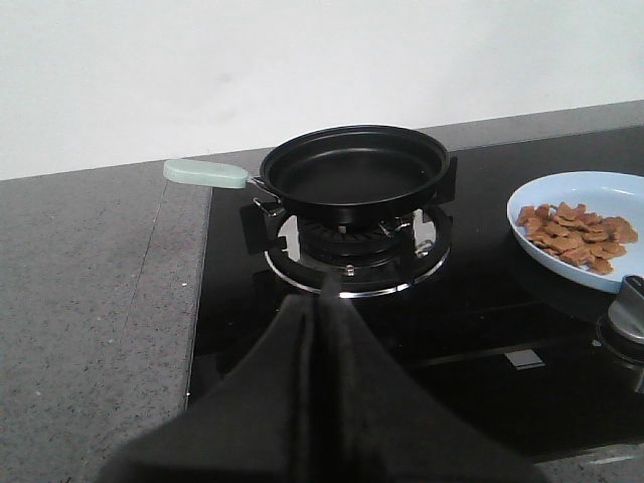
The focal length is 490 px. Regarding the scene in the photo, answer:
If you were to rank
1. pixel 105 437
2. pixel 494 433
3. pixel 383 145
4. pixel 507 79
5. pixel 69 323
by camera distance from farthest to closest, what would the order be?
1. pixel 507 79
2. pixel 383 145
3. pixel 69 323
4. pixel 105 437
5. pixel 494 433

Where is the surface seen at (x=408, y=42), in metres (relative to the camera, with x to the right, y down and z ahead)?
(0.114, -0.236, 0.662)

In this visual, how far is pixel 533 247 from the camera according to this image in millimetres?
411

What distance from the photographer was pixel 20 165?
671 millimetres

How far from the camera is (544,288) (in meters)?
0.403

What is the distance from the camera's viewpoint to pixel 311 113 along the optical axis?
2.279 feet

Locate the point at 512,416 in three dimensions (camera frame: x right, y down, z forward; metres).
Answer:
(0.117, 0.121, 0.307)

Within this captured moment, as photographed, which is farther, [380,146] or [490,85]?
[490,85]

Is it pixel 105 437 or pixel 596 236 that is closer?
pixel 105 437

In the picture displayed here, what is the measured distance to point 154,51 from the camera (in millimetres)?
620

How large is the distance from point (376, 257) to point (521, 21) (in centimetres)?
44.5

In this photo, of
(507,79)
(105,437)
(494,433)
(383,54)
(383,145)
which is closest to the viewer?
(494,433)

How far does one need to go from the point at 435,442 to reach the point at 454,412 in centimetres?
27.6

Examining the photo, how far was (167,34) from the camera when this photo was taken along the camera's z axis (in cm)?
61.2

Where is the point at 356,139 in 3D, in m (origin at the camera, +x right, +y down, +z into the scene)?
(0.034, -0.081, 0.500)

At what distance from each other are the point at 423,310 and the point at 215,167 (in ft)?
0.657

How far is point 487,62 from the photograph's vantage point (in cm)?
69.3

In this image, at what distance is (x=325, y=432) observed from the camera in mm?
86

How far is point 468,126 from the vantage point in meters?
0.724

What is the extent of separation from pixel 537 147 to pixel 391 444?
642 millimetres

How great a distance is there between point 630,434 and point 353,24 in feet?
1.745

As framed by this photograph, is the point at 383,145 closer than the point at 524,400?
No

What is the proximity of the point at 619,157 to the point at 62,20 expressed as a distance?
67.8cm
